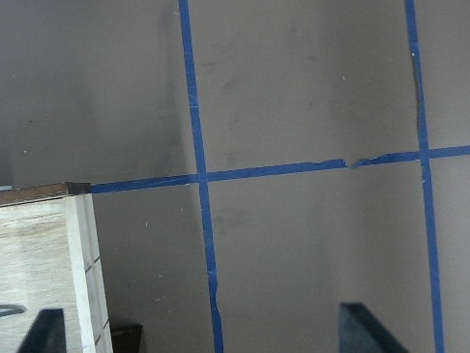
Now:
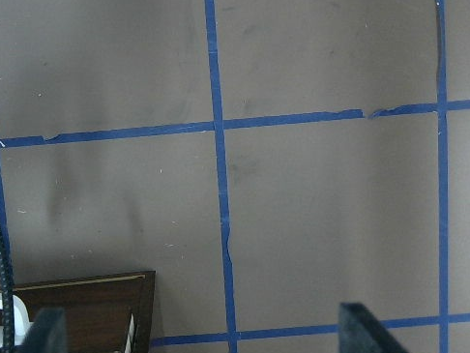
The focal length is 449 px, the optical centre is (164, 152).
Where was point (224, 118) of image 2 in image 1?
[208, 170]
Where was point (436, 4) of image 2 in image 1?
[412, 55]
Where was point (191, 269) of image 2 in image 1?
[179, 324]
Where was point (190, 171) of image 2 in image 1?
[176, 224]
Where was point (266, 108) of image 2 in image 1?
[249, 160]
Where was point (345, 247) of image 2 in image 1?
[335, 298]
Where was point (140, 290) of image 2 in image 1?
[127, 347]
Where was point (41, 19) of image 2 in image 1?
[26, 79]
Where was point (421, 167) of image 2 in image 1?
[407, 215]
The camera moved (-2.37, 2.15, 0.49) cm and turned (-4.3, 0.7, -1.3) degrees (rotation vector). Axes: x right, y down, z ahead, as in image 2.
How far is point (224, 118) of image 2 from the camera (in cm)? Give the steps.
Same point in image 1: (208, 170)
Lens distortion: small
Without the rotation = (208, 170) rotated by (4.3, -0.7, 1.3) degrees = (202, 137)
Parallax in x = 202 − 224 = -22 px
Pixels from centre = 202 − 164 = 38 px
Depth = (focal length × move right − pixels from centre × move ahead) ÷ parallax = (449 × (-2.37) − 38 × 0.49) ÷ (-22) = (-1064.13 − 18.62) ÷ (-22) = -1082.75 ÷ (-22) = 49.2 cm
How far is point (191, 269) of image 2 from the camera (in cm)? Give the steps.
Same point in image 1: (179, 324)
Lens distortion: small
Without the rotation = (179, 324) rotated by (4.3, -0.7, 1.3) degrees = (170, 287)
Parallax in x = 170 − 191 = -21 px
Pixels from centre = 170 − 164 = 6 px
Depth = (focal length × move right − pixels from centre × move ahead) ÷ parallax = (449 × (-2.37) − 6 × 0.49) ÷ (-21) = (-1064.13 − 2.94) ÷ (-21) = -1067.07 ÷ (-21) = 50.8 cm
